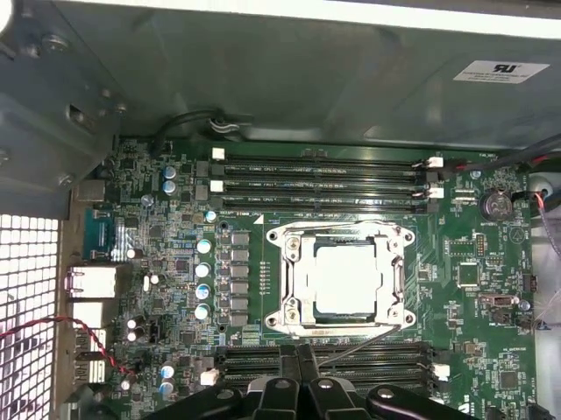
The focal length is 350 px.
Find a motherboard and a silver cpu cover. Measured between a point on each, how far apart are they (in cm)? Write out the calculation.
Motherboard: pixel (258, 247), depth ~ 22.8 cm
Silver cpu cover: pixel (342, 269), depth ~ 22.5 cm
Gap in the image plane ~ 5.7 cm
Depth gap = 22.8 - 22.5 = 0.3 cm
Straight-line distance = sqrt(gap in the image plane**2 + depth gap**2) = sqrt(5.7**2 + 0.3**2) = 5.7 cm
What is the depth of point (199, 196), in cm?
22.1
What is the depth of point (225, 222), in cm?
22.7
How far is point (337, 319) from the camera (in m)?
0.23
